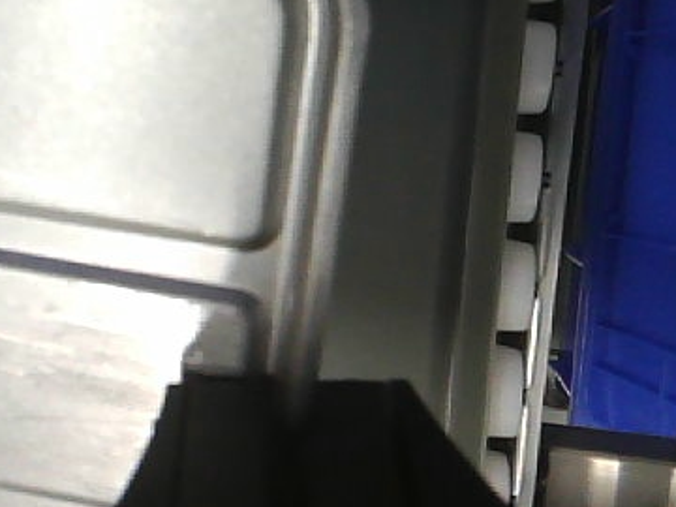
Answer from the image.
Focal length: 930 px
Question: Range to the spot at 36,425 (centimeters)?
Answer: Roughly 13.2 cm from the viewpoint.

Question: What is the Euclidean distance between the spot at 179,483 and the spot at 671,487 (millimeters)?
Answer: Estimated: 254 mm.

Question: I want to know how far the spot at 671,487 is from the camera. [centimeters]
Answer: The depth is 30.9 cm.

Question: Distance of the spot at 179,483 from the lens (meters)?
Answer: It's 0.091 m away.

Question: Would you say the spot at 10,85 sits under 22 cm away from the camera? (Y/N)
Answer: Y

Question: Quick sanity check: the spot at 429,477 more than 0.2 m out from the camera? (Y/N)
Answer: N

